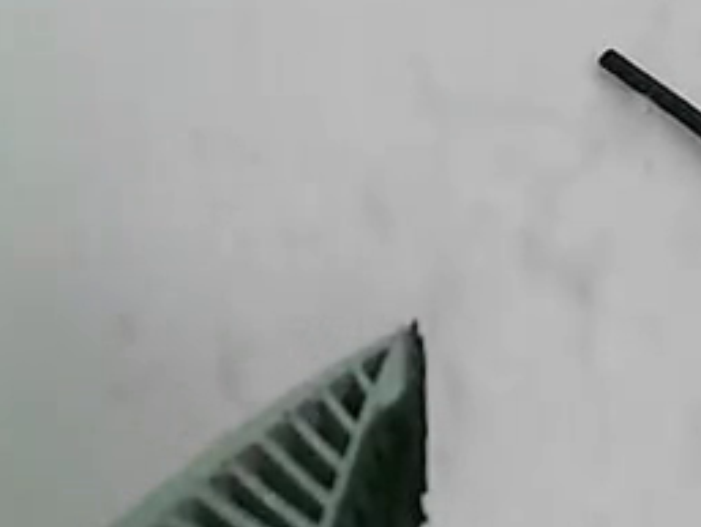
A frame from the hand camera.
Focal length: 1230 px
distance camera the surface at [241, 266]
A) 19.2 centimetres
B) 29.5 centimetres
-> B
Tell me the distance from the viewpoint to the surface at [432, 69].
A) 115.9 centimetres
B) 58.0 centimetres
C) 29.1 centimetres
-> C
How far is the surface at [17, 192] from where the picture was taken?
A) 32.2 centimetres
B) 64.2 centimetres
C) 45.5 centimetres
D) 90.7 centimetres
-> A
